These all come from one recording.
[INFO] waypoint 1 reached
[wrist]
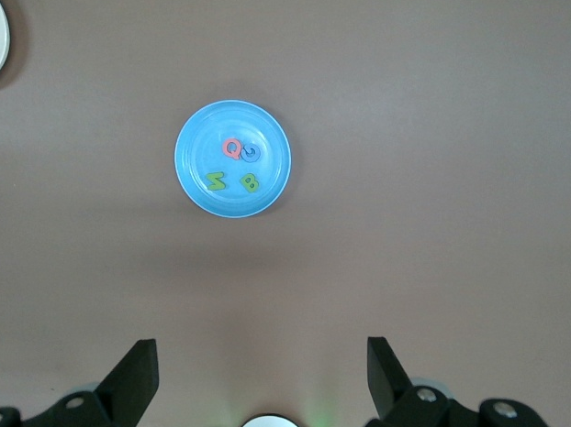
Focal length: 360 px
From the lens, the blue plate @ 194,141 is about sixty-one centimetres away.
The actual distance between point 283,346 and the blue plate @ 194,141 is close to forty-two centimetres.
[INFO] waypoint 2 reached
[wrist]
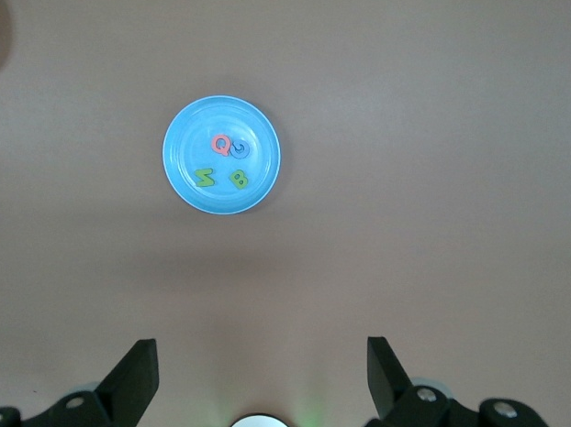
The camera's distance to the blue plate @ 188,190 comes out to sixty-two centimetres.
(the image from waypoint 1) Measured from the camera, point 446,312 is sixty-five centimetres away.
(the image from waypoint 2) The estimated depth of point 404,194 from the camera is sixty-two centimetres.
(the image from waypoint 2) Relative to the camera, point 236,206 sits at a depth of sixty-one centimetres.
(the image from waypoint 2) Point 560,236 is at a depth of sixty-three centimetres.
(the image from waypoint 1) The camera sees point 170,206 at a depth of sixty-five centimetres.
